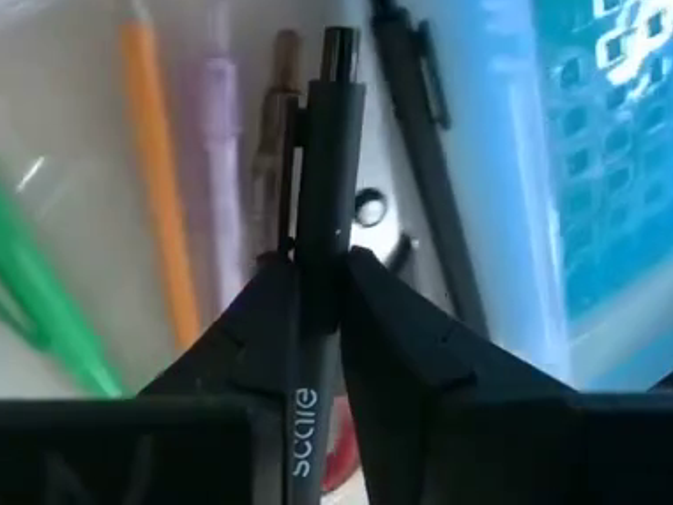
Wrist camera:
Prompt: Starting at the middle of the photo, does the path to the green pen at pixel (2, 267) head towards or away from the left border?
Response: towards

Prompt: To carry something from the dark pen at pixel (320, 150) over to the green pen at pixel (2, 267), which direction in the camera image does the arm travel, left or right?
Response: left

